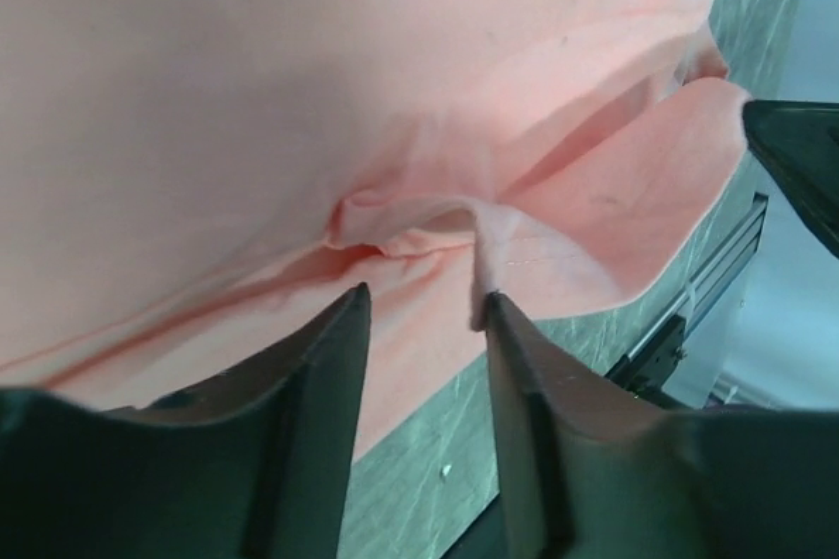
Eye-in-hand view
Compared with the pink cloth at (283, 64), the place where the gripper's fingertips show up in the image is lower.
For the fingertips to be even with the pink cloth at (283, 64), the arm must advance 4.4 centimetres.
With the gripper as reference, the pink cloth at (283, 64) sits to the left.
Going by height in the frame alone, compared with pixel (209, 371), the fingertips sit higher.
